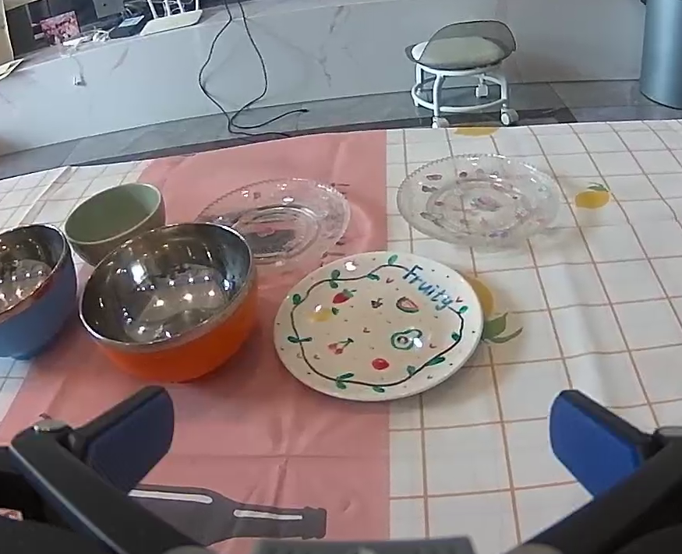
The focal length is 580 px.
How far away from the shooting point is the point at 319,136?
0.662 m

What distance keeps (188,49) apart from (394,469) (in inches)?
63.30

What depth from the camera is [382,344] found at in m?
0.397

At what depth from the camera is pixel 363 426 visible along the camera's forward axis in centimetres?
35.1

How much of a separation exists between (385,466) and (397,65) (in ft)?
4.994

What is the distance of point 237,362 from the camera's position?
0.406 metres

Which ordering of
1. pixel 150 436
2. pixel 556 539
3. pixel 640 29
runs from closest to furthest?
pixel 556 539 → pixel 150 436 → pixel 640 29

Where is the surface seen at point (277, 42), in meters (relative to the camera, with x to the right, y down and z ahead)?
(-0.192, -0.686, 1.619)

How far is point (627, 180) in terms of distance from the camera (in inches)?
20.42

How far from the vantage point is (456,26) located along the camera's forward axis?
4.211 ft

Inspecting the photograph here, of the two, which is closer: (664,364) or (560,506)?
(560,506)

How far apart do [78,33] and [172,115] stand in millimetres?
528

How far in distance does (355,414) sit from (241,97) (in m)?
1.543

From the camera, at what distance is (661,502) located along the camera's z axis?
67 mm

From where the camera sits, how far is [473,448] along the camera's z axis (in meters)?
0.328

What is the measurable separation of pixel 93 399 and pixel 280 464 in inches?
6.09

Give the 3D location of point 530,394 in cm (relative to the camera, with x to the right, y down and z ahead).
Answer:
(11.8, 7.5, 35.0)

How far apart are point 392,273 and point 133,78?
1546 millimetres

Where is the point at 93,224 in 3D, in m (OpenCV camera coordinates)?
(-0.232, -0.047, 0.514)

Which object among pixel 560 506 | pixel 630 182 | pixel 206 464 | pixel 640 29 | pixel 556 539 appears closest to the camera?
pixel 556 539

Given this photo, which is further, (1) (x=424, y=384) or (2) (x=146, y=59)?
(2) (x=146, y=59)

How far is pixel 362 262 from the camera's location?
458 mm

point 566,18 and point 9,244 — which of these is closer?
point 9,244
